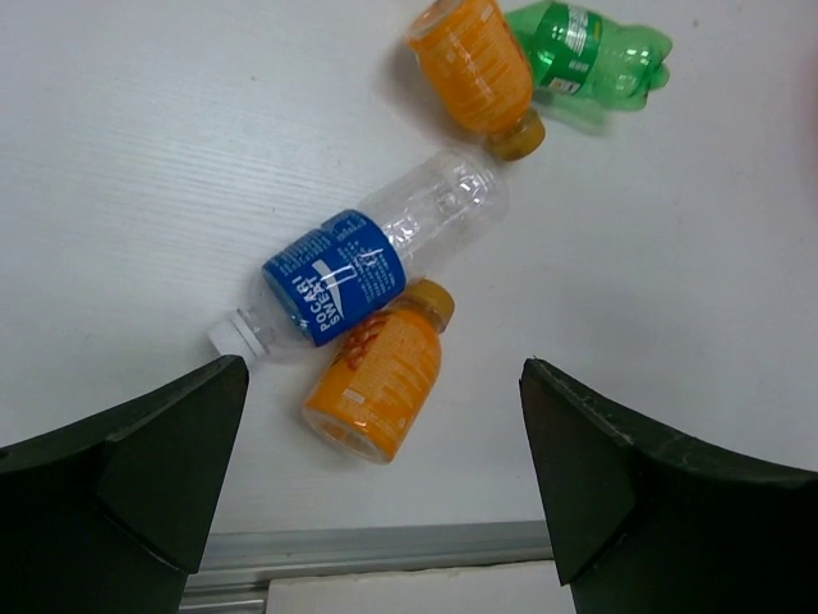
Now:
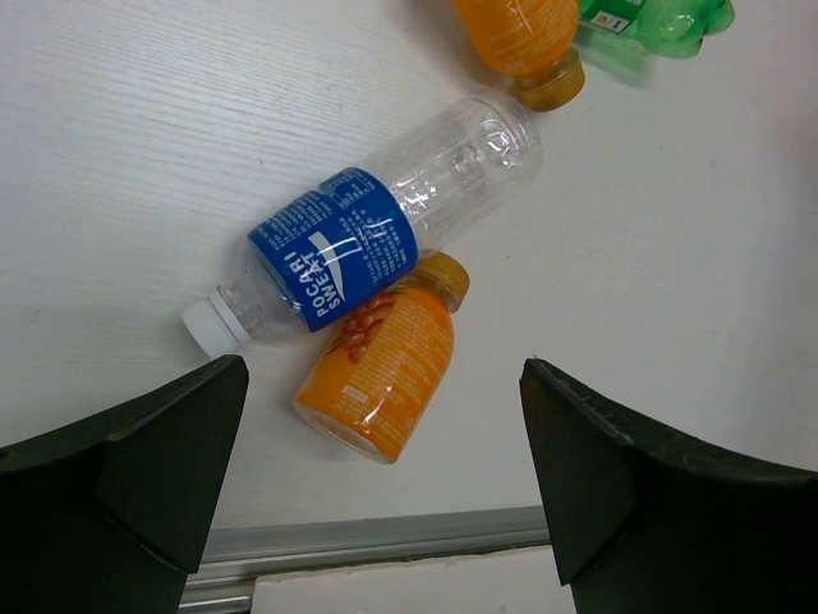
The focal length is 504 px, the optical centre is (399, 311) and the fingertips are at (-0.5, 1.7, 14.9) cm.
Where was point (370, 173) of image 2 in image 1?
[363, 213]
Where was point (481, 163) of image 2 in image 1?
[455, 201]
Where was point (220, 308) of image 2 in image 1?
[240, 327]
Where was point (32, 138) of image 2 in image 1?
[92, 195]
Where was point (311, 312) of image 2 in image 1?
[315, 327]
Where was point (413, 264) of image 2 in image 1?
[401, 287]
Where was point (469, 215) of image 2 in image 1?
[448, 247]
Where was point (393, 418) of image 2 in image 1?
[387, 417]
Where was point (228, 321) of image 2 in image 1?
[246, 337]
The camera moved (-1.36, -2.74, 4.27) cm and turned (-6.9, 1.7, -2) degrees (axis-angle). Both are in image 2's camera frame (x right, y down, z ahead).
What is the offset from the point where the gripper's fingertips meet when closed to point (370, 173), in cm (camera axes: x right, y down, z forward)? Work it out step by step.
In image 1: (363, 213)
Lens distortion: small
With the camera's turn undone = (363, 213) rotated by (6.9, -1.7, 2) degrees = (351, 146)
Disparity in y = 146 - 173 = -27 px
Pixels from centre = 146 - 311 = -165 px
Depth = (focal length · move down - pixels from centre · move ahead) / disparity = (504 · (-2.74) - (-165) · 4.27) / (-27) = (-1380.96 - (-704.55)) / (-27) = -676.41 / (-27) = 25.1 cm
Right of the camera = (x - centre x) · depth / focal length = (370 - 399) · 25.1 / 504 = -1.4 cm
Down from the camera = (y - centre y) · depth / focal length = (173 - 311) · 25.1 / 504 = -6.9 cm
From the fingertips = (right, down, depth) - fingertips = (-1.4, -6.9, 25.1) - (-0.5, 1.7, 14.9) = (-0.9, -8.6, 10.2) cm
Between the fingers? no
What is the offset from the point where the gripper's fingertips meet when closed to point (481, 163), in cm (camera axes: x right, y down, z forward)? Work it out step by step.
In image 1: (455, 201)
Lens distortion: small
With the camera's turn undone = (455, 201) rotated by (6.9, -1.7, 2) degrees = (447, 138)
Disparity in x = 447 - 481 = -34 px
Pixels from centre = 447 - 399 = 48 px
Depth = (focal length · move right - pixels from centre · move ahead) / disparity = (504 · (-1.36) - 48 · 4.27) / (-34) = (-685.44 - 204.96) / (-34) = -890.4 / (-34) = 26.2 cm
Right of the camera = (x - centre x) · depth / focal length = (481 - 399) · 26.2 / 504 = 4.3 cm
Down from the camera = (y - centre y) · depth / focal length = (163 - 311) · 26.2 / 504 = -7.7 cm
From the fingertips = (right, down, depth) - fingertips = (4.3, -7.7, 26.2) - (-0.5, 1.7, 14.9) = (4.8, -9.4, 11.3) cm
Between the fingers? no
